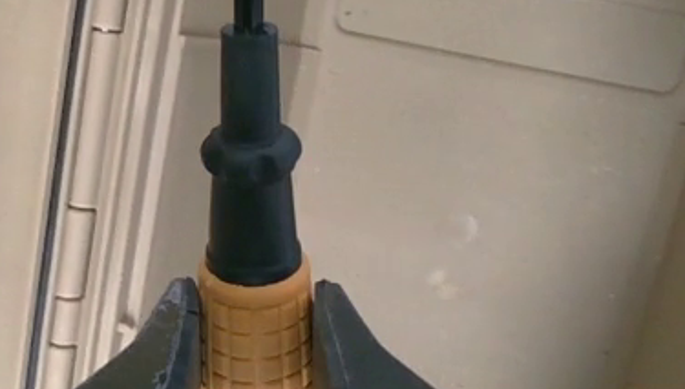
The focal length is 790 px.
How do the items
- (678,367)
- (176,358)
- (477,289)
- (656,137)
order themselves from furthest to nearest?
1. (477,289)
2. (656,137)
3. (678,367)
4. (176,358)

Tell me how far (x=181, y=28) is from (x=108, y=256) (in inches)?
3.09

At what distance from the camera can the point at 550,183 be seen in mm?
394

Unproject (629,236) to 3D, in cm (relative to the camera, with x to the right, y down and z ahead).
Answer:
(13.6, 2.0, 39.1)

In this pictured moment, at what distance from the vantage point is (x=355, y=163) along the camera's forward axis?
40.8 centimetres

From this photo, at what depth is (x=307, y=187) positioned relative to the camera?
1.356ft

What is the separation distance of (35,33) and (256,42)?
0.146 metres

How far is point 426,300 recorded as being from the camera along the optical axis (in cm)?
41.3

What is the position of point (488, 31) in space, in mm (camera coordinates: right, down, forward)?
(69, -78, 389)

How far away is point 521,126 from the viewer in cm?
39.3

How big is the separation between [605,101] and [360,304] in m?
0.157

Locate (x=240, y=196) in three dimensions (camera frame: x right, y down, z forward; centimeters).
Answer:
(-1.5, 0.0, 11.6)

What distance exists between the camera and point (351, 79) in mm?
401

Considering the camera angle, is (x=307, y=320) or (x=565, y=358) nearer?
(x=307, y=320)

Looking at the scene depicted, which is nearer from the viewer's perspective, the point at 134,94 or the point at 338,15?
the point at 134,94

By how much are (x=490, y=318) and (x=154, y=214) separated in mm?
211

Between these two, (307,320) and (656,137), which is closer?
(307,320)

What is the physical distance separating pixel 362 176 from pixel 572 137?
4.06 inches

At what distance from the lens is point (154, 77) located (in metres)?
0.247

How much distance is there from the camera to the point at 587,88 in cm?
38.5

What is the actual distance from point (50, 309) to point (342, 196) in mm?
191

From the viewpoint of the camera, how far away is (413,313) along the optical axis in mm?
416

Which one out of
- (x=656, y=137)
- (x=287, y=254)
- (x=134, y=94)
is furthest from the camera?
(x=656, y=137)
